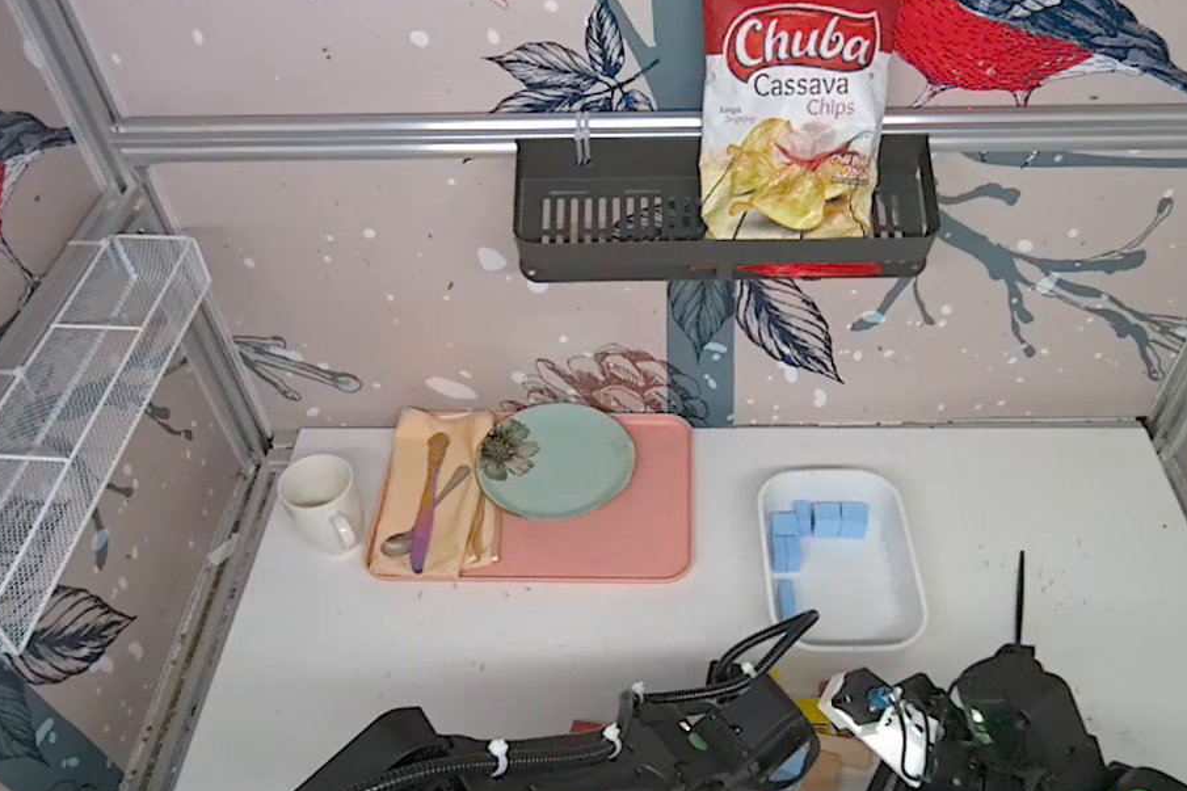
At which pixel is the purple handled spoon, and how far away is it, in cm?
(420, 542), 110.6 cm
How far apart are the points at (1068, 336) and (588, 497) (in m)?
0.621
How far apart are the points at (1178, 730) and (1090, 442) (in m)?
0.426
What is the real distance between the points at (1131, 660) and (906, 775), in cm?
45.1
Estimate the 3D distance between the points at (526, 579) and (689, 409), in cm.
32.5
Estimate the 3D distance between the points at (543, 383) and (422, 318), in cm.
16.9
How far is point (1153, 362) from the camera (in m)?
1.199
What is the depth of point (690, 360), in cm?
119.9
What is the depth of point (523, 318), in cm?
114.1
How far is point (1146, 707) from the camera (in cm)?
97.9
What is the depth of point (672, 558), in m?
1.090
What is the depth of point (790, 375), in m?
1.220
